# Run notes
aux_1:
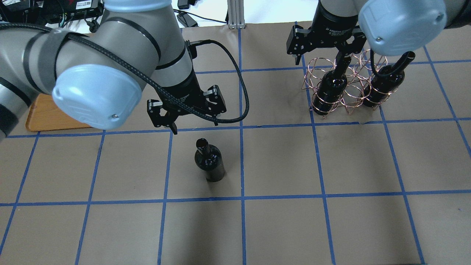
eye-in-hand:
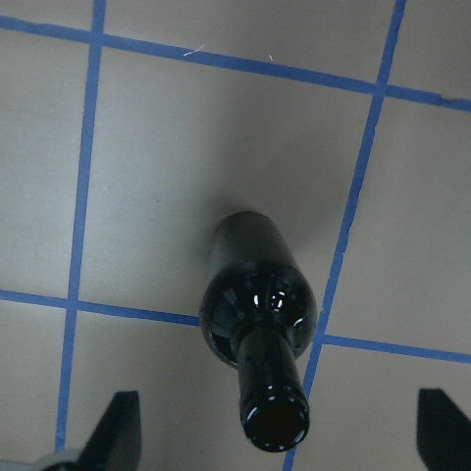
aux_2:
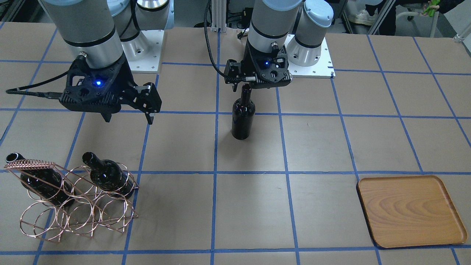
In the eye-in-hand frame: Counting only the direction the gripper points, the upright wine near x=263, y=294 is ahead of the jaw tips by 9.8 centimetres.
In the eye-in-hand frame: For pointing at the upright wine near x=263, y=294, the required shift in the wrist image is up.
